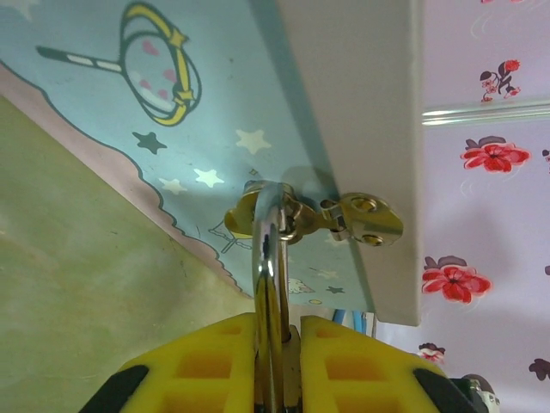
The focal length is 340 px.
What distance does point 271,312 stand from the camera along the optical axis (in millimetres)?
65

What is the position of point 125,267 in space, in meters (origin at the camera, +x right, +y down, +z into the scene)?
(-0.041, 0.017, 0.093)

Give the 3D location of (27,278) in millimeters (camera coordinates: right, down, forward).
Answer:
(-51, 15, 69)

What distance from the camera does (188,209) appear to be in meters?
0.089

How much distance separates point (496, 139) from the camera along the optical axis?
702 mm

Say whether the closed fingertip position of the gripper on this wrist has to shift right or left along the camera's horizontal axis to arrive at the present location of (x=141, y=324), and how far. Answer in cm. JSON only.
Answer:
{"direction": "left", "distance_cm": 4.0}

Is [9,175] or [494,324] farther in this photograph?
[494,324]

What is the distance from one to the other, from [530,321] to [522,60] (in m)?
0.459

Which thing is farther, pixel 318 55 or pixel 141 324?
pixel 141 324

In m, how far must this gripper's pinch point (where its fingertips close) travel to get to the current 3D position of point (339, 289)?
0.032

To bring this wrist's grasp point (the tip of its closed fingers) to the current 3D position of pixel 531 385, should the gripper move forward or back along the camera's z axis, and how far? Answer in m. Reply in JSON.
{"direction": "forward", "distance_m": 0.439}

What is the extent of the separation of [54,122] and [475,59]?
73.5 cm

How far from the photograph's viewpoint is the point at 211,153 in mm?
66

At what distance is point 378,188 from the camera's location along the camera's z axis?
62mm

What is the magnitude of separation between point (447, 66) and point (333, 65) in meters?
0.729

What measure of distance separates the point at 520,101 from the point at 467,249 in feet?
1.089

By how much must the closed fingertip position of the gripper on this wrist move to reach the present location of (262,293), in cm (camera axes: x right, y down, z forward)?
(-0.3, -1.3, -3.1)

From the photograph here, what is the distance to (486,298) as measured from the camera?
1.972ft

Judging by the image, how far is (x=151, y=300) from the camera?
0.102 meters

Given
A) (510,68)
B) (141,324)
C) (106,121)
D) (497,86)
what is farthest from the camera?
(497,86)

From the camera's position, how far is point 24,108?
6.7 centimetres

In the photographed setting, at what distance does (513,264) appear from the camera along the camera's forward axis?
606 millimetres

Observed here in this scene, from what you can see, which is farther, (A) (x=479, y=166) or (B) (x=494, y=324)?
(A) (x=479, y=166)

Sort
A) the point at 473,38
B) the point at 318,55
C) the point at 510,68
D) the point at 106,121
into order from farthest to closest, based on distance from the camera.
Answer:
the point at 510,68 → the point at 473,38 → the point at 106,121 → the point at 318,55

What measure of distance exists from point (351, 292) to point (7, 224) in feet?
0.325

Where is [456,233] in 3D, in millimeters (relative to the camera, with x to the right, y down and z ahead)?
(358, 54, 662)
